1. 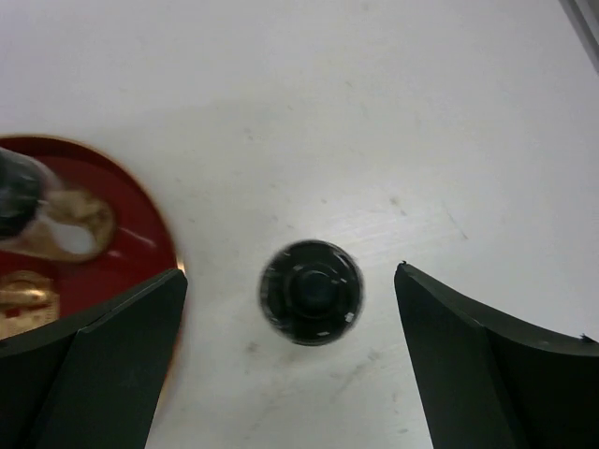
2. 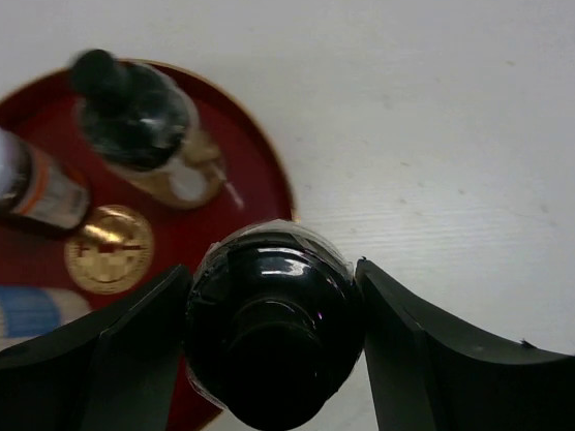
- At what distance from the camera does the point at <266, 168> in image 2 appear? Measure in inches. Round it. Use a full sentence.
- From where the picture was taken, the point at <266, 168> in image 2 is about 13 inches away.
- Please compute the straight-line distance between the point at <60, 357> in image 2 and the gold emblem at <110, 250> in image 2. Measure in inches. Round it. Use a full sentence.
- Going straight from the point at <60, 357> in image 2 to the gold emblem at <110, 250> in image 2 covers 11 inches.
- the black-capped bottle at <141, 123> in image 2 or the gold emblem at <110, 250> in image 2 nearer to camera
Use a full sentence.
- Of the black-capped bottle at <141, 123> in image 2 and the gold emblem at <110, 250> in image 2, the lower depth value goes to the black-capped bottle.
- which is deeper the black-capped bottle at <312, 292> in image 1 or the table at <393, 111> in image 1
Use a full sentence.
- Depth comparison of the black-capped bottle at <312, 292> in image 1 and the table at <393, 111> in image 1: the farther is the table.
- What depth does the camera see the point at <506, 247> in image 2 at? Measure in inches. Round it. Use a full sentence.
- The estimated depth of the point at <506, 247> in image 2 from the camera is 12 inches.
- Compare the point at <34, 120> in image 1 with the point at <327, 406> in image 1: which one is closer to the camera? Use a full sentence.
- Between the point at <327, 406> in image 1 and the point at <34, 120> in image 1, the nearer to the camera turns out to be the point at <327, 406> in image 1.
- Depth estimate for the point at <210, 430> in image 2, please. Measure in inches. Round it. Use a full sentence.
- The distance between the lens and the point at <210, 430> in image 2 is 11 inches.
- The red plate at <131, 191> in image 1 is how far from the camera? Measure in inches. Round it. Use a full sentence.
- The red plate at <131, 191> in image 1 lies at roughly 13 inches from the camera.
